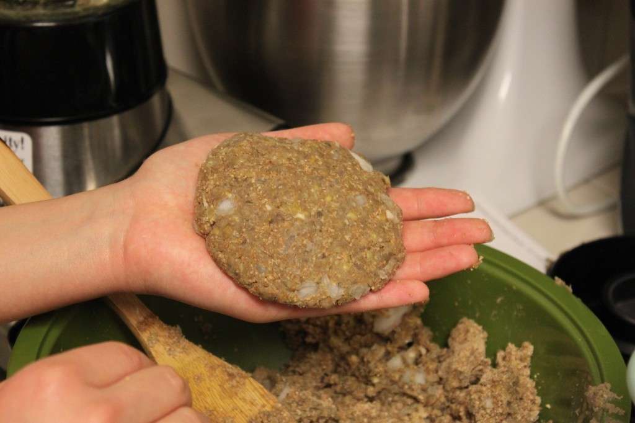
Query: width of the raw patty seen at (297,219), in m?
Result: 0.100
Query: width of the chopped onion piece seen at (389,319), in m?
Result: 0.011
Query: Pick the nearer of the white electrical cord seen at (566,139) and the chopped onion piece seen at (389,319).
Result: chopped onion piece
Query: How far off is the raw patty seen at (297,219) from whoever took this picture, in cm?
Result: 47.9
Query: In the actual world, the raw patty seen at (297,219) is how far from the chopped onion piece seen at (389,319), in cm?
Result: 8.9
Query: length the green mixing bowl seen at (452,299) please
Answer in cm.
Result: 28.1
